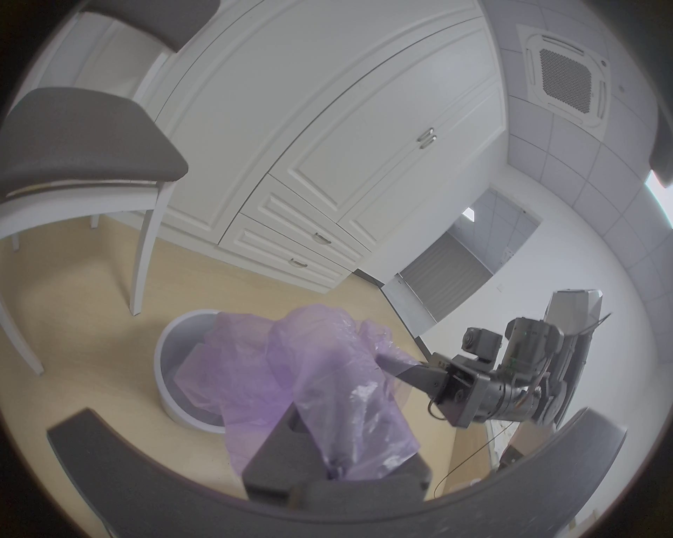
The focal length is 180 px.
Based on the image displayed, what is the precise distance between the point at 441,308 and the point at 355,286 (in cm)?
525.9

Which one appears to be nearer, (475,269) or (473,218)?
(473,218)

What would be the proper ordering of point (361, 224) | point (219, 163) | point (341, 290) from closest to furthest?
point (219, 163), point (361, 224), point (341, 290)

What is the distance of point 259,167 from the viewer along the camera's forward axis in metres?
0.54

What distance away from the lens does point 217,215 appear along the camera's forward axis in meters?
0.58

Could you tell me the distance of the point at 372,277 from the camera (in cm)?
251.4

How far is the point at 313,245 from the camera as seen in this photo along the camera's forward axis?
89.7cm

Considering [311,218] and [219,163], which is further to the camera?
[311,218]

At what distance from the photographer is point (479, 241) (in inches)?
180.63

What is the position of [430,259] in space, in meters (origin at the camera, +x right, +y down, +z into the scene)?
(3.650, -0.409, 6.525)

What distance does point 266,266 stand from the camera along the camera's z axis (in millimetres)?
881

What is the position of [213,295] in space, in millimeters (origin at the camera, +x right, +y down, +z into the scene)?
(-459, 95, 597)

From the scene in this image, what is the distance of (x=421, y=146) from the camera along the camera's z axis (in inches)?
27.47

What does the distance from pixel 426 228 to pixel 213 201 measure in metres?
2.33

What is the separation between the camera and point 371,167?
2.308 ft

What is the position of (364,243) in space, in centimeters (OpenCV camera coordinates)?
(16.4, -15.4, 104.9)

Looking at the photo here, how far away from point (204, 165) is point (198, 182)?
0.209 ft

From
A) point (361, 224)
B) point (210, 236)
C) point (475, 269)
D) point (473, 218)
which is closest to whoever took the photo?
point (210, 236)

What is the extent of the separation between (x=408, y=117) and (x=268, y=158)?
0.58m

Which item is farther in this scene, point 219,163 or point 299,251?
point 299,251

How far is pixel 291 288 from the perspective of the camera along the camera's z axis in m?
1.04

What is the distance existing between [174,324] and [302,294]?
0.84 meters

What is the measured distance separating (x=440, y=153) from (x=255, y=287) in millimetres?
1153
